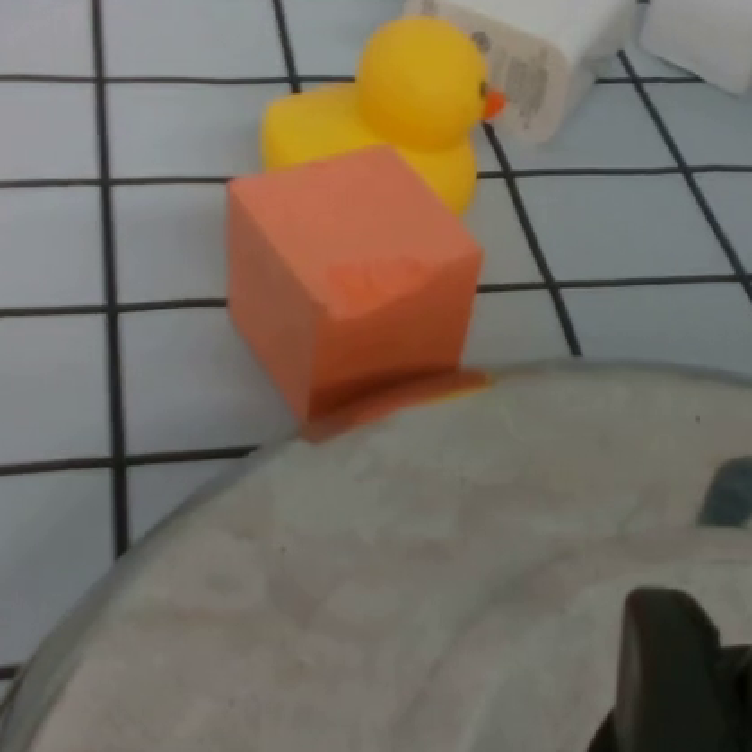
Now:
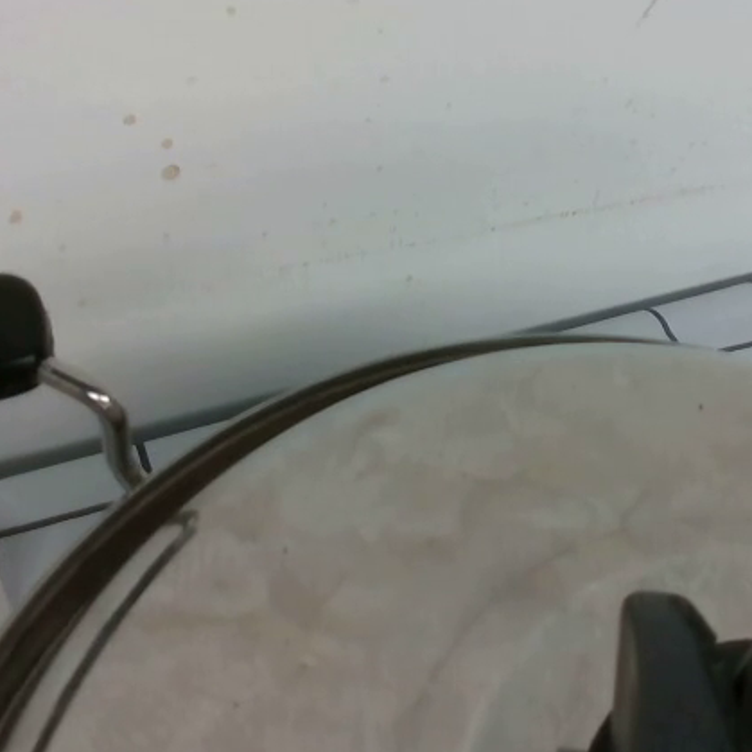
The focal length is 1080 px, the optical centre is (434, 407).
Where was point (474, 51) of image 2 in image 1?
out of view
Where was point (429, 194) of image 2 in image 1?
out of view
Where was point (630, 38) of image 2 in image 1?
out of view
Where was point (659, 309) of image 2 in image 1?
out of view
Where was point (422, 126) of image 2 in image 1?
out of view
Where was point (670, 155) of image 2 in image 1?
out of view
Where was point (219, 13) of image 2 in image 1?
out of view
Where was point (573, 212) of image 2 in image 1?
out of view
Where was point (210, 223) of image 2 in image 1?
out of view
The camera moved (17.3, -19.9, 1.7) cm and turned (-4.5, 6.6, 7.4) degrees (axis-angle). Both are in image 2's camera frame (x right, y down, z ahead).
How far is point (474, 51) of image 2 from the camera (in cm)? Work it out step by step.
In image 1: out of view, so can't triangulate
Depth by eye ~ 32.4 cm
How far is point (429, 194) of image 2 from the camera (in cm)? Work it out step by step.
In image 1: out of view, so can't triangulate
Depth by eye ~ 36.5 cm
